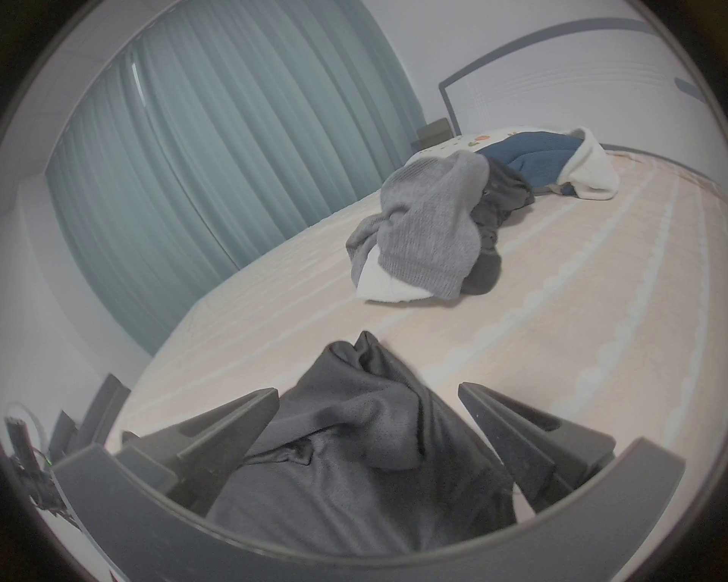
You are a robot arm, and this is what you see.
The spot at [481, 166] is it farther from camera than the spot at [427, 360]? (Y/N) Y.
The spot at [233, 294] is it farther from camera than the spot at [527, 164]? (Y/N) Y.
The spot at [464, 132] is it farther from camera than the spot at [391, 199]? (Y/N) Y.
Depth of the spot at [499, 271] from the viewer, in cm? About 17.9cm.
How far apart are the spot at [464, 132] and the spot at [427, 360] in real space, point to point, in cm? About 128.2cm.
Distance between the spot at [233, 294] and the spot at [527, 164] please
Use cm. About 85.4cm.
